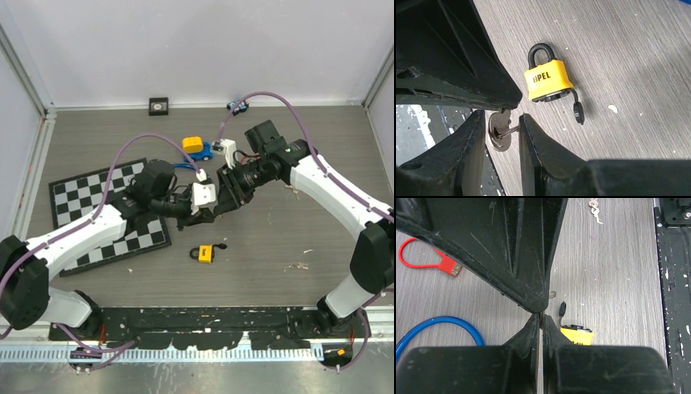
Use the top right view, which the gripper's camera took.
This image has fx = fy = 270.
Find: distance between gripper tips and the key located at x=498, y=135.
1.3 centimeters
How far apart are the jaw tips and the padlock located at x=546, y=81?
15.5 centimeters
